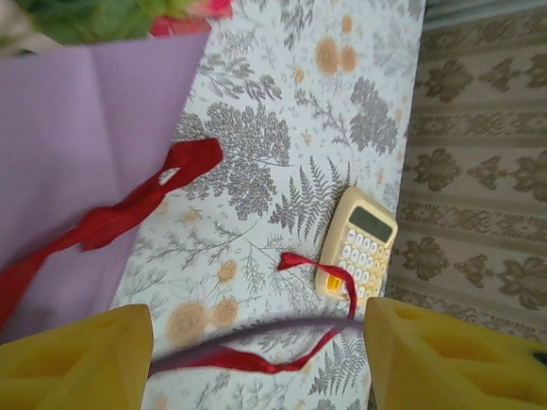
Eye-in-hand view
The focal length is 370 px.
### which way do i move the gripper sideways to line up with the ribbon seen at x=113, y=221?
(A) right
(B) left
(B) left

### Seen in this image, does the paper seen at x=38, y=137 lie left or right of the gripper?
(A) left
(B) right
(A) left

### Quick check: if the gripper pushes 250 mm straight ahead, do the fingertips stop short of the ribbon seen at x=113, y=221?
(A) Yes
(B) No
(B) No

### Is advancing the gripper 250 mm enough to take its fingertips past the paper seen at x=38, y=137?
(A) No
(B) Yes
(B) Yes

